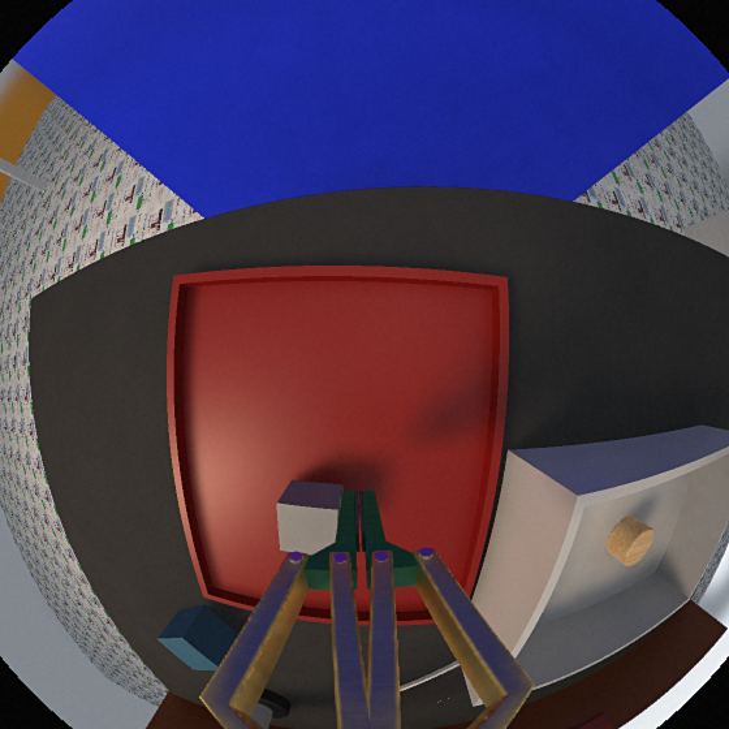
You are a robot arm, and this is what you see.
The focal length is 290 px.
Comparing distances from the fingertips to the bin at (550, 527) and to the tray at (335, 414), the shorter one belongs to the tray.
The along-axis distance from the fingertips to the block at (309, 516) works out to 1.0 centimetres.
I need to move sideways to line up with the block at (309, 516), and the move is 2.7 centimetres left.
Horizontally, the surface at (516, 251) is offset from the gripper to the right.
